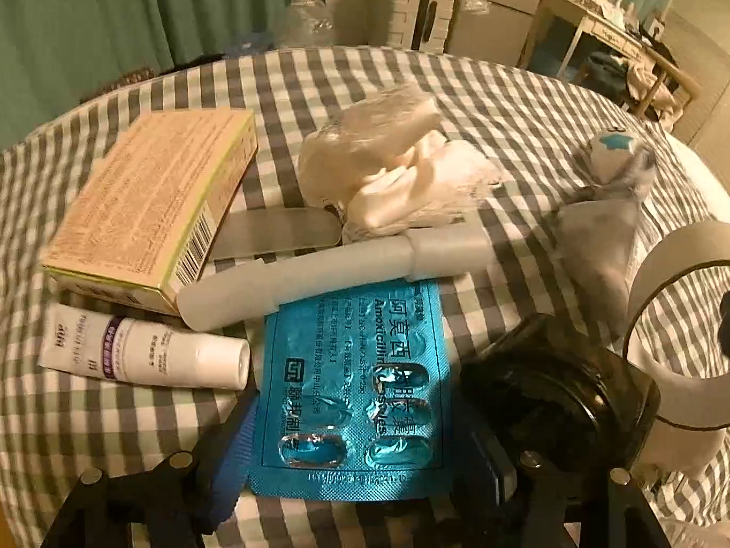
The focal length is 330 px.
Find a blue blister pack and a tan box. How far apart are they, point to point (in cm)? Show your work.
Blue blister pack: pixel (354, 408), depth ~ 10.9 cm
Tan box: pixel (133, 239), depth ~ 10.1 cm
Difference in the image plane ~ 10.2 cm
Depth difference = 10.9 - 10.1 = 0.8 cm
Straight-line distance = sqrt(difference in the image plane**2 + depth difference**2) = sqrt(10.2**2 + 0.8**2) = 10.2 cm
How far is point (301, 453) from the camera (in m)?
0.10
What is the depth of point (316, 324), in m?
0.12
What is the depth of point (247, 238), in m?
0.14
